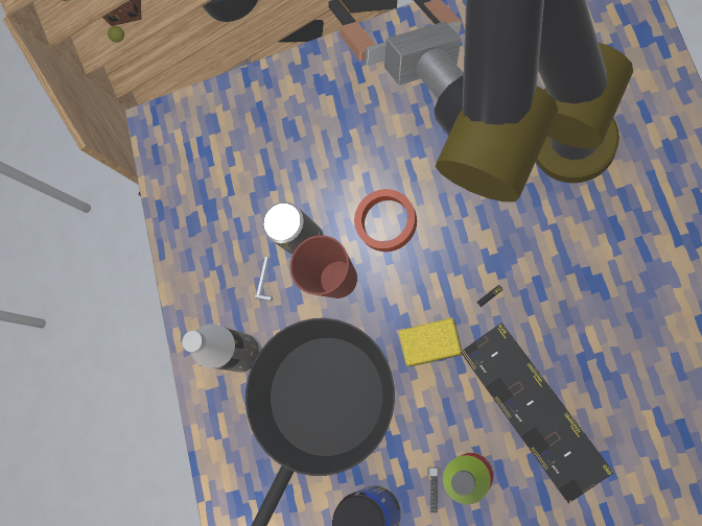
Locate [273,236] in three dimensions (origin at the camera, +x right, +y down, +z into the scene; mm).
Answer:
(-119, -41, 1082)

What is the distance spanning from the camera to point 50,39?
65.95 inches

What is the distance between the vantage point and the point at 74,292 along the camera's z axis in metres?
2.178

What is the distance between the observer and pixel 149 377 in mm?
2058

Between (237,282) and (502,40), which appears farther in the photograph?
(237,282)

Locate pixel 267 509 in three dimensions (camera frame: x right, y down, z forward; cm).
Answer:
(-12.4, 37.0, 106.2)

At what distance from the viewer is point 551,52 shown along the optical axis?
80.5cm

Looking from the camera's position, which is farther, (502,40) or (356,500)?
(356,500)

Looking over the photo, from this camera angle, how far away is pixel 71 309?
2168 millimetres

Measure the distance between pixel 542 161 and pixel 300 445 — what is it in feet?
1.920

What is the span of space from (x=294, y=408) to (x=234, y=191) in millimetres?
394

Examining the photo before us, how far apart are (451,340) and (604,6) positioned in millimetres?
605

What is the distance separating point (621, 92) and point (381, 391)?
55.6 cm

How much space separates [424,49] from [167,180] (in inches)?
24.64

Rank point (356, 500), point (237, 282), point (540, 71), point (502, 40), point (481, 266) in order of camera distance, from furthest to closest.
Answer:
1. point (237, 282)
2. point (481, 266)
3. point (356, 500)
4. point (540, 71)
5. point (502, 40)

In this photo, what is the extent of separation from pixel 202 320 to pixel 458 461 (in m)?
0.506

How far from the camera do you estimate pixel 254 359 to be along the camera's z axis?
3.768 feet

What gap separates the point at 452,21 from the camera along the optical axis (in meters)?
0.895

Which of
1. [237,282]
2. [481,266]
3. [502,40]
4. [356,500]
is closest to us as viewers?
[502,40]

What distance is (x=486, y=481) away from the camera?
93.8cm

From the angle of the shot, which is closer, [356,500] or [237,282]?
[356,500]

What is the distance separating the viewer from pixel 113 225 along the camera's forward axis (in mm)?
2195

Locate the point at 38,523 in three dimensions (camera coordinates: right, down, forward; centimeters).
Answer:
(-89.9, 74.9, 204.6)
